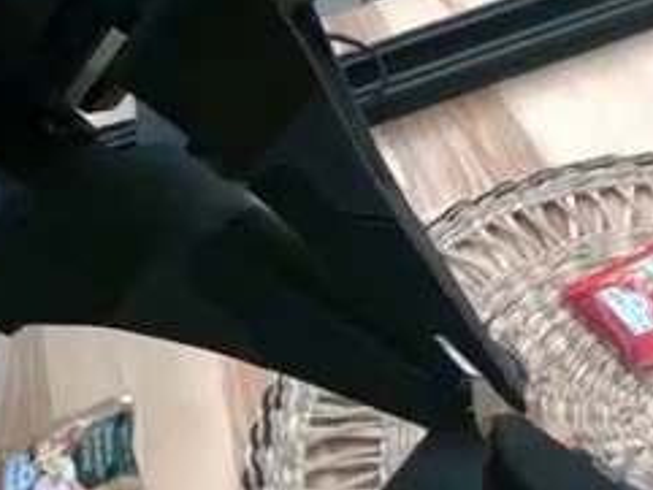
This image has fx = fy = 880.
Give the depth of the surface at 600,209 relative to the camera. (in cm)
I'd say 45.6 cm.
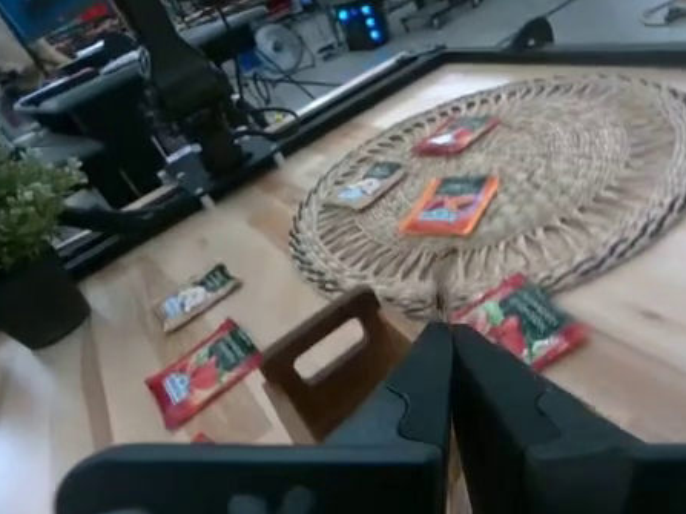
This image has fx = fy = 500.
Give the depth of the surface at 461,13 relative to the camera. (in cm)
I'd say 451.5 cm.
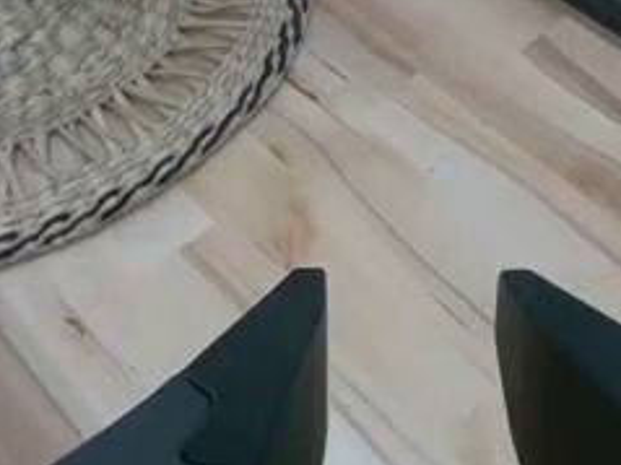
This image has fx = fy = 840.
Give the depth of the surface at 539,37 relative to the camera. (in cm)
I'd say 43.2 cm.
